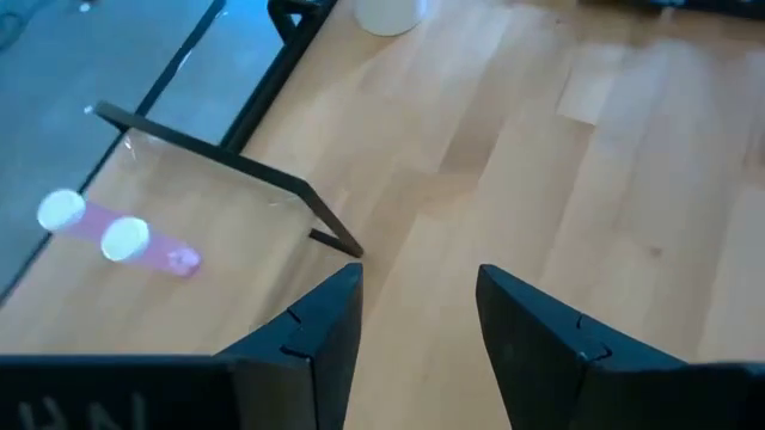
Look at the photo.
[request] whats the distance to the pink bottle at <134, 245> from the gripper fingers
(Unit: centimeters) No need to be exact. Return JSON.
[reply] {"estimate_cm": 20}
